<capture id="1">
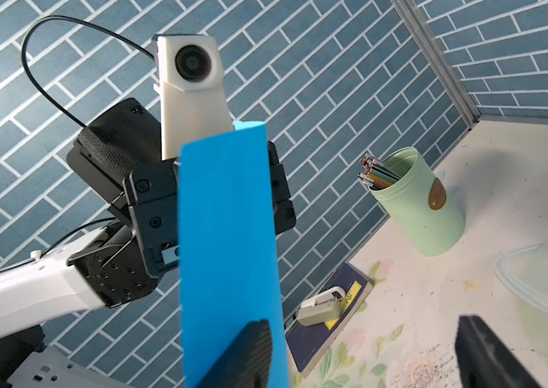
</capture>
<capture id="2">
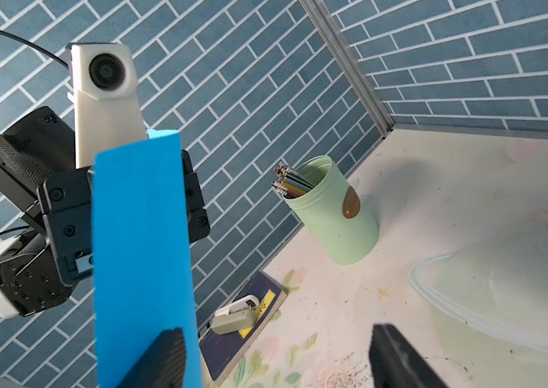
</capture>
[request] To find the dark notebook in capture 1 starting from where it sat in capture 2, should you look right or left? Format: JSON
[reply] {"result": "right"}
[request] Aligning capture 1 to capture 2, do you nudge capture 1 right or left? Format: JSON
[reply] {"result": "left"}
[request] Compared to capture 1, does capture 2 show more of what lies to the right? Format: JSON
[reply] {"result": "yes"}
